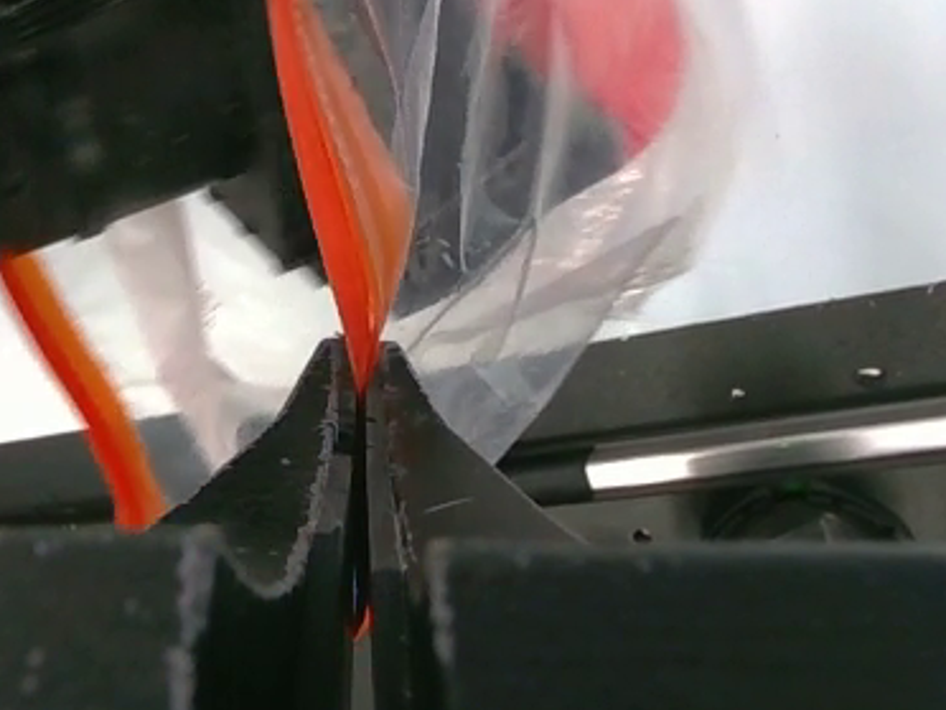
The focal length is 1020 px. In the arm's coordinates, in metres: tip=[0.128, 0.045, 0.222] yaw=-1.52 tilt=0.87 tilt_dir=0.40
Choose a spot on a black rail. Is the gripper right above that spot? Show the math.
Black rail: at (868, 367)
Going straight down, the gripper lands at: (611, 228)
Offset right in the picture ~ 0.083 m
Offset up in the picture ~ -0.045 m
Picture right, in the arm's axes = (cos(yaw), sin(yaw)) = (cos(-1.52), sin(-1.52)) = (0.051, -0.999)
Picture up, in the arm's axes = (-sin(yaw), cos(yaw)) = (0.999, 0.051)
Move = offset right * picture right + offset up * picture up = 0.083 * (0.051, -0.999) + (-0.045) * (0.999, 0.051) = (-0.041, -0.085) m
Target = tip + move = (0.128, 0.045) + (-0.041, -0.085) = (0.087, -0.040) m
Length of the move = sqrt((-0.041)**2 + (-0.085)**2) = 0.094 m
Lined up (within 0.02 m)? 0.094 >= 0.02, so no
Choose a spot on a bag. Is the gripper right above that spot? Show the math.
Bag: at (563, 243)
Going straight down, the gripper lands at: (611, 228)
Offset right in the picture ~ -0.016 m
Offset up in the picture ~ -0.005 m
Picture right, in the arm's axes = (cos(yaw), sin(yaw)) = (cos(-1.52), sin(-1.52)) = (0.051, -0.999)
Picture up, in the arm's axes = (-sin(yaw), cos(yaw)) = (0.999, 0.051)
Move = offset right * picture right + offset up * picture up = -0.016 * (0.051, -0.999) + (-0.005) * (0.999, 0.051) = (-0.006, 0.016) m
Target = tip + move = (0.128, 0.045) + (-0.006, 0.016) = (0.122, 0.061) m
Length of the move = sqrt((-0.006)**2 + 0.016**2) = 0.017 m
Lined up (within 0.02 m)? 0.017 < 0.02, so yes
